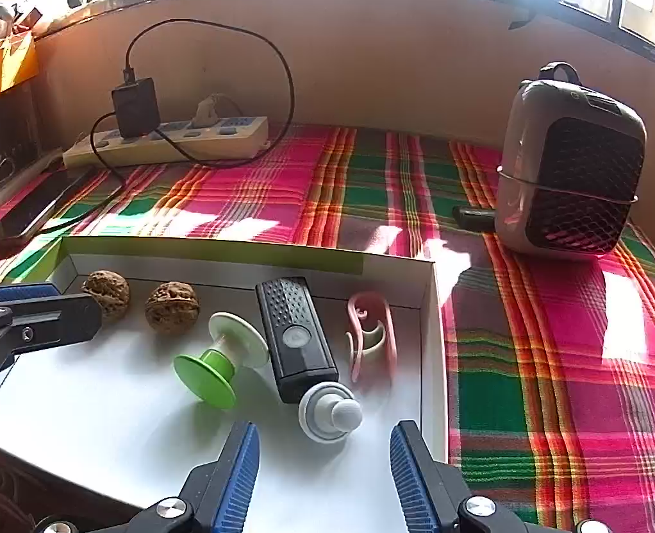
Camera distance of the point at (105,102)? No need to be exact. Maybe 19 inches.
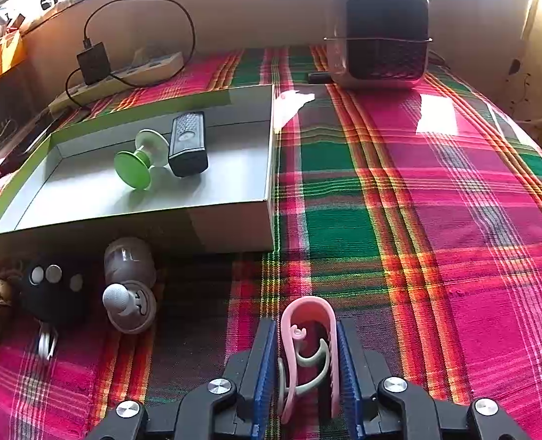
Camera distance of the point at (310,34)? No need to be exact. Maybe 18 inches.
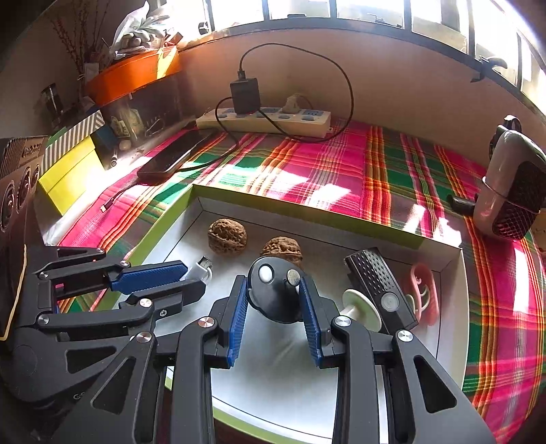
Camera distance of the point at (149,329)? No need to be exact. Maybe 3 inches.
